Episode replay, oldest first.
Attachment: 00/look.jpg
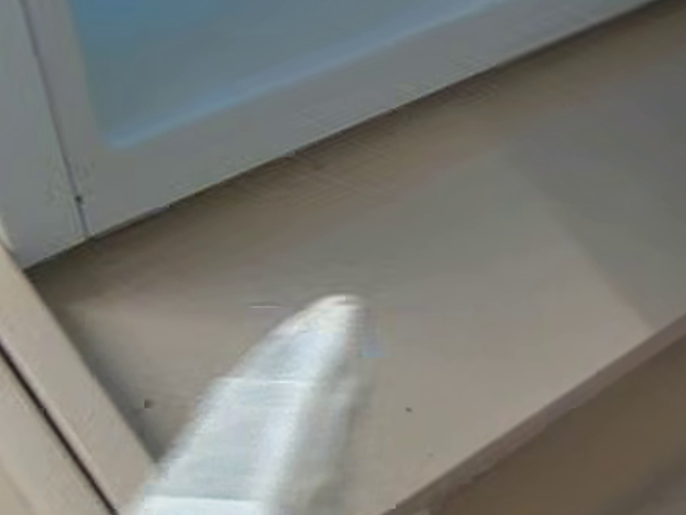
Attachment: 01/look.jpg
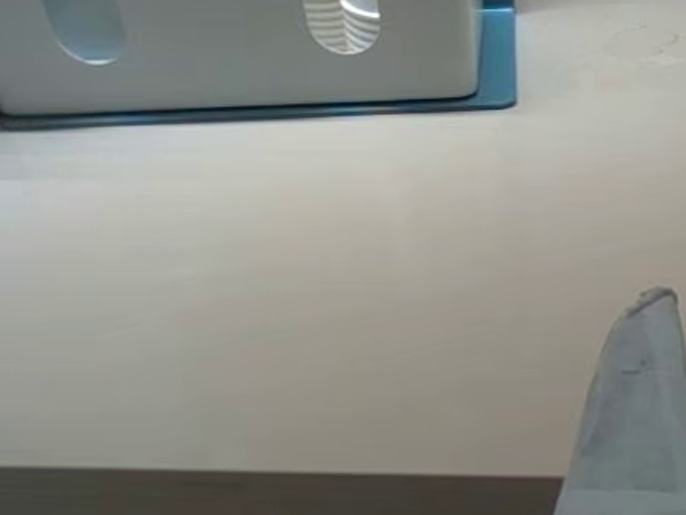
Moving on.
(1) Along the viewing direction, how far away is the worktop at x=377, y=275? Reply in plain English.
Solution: The worktop at x=377, y=275 sits about 47.5 centimeters away.
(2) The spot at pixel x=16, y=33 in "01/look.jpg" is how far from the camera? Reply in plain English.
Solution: 62.8 centimeters from the camera.
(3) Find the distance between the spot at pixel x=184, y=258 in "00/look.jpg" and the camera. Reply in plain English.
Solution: The camera is 36.8 centimeters from the spot at pixel x=184, y=258 in "00/look.jpg".
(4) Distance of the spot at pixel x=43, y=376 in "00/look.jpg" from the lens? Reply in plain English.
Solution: Roughly 31.7 centimeters from the viewpoint.
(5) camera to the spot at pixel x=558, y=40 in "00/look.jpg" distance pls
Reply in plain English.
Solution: I'd say 41.5 centimeters.
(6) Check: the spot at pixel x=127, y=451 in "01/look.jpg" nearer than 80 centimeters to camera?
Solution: Yes.
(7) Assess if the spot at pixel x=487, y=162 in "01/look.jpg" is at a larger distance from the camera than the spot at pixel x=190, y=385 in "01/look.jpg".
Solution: Yes.
